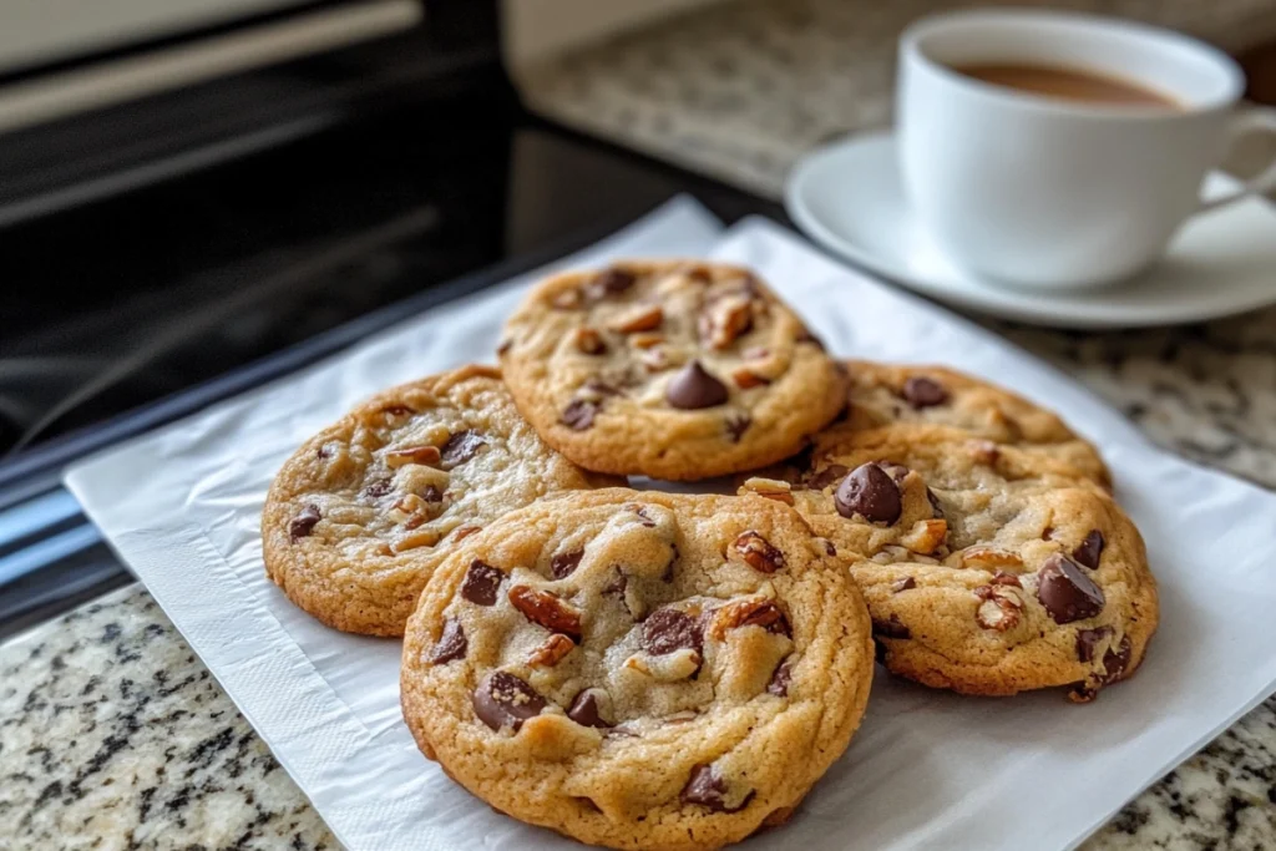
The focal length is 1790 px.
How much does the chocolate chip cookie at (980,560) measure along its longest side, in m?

0.078 m

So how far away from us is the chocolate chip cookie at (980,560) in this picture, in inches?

12.6 in

